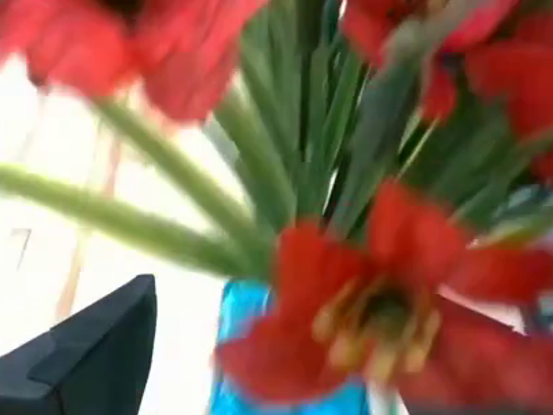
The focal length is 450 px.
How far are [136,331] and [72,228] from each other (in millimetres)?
275

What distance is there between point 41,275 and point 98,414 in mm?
266

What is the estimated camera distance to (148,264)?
0.317 m

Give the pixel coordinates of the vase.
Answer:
(286, 411)

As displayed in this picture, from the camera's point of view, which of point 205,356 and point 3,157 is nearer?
point 205,356

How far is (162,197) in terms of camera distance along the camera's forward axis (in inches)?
14.33

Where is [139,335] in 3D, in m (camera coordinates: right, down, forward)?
(-0.028, 0.026, 0.086)

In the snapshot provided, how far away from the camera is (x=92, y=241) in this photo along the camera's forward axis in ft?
1.057

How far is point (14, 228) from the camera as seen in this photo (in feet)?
1.039

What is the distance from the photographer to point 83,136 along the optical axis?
39.8 cm

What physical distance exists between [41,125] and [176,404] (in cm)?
29.2

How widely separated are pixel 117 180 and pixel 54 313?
0.130 m

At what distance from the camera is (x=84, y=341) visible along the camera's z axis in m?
0.067

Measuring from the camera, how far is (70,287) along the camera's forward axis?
29.2cm

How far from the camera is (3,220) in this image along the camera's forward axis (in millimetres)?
320

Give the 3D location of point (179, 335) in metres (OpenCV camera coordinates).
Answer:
(-0.064, 0.084, 0.284)
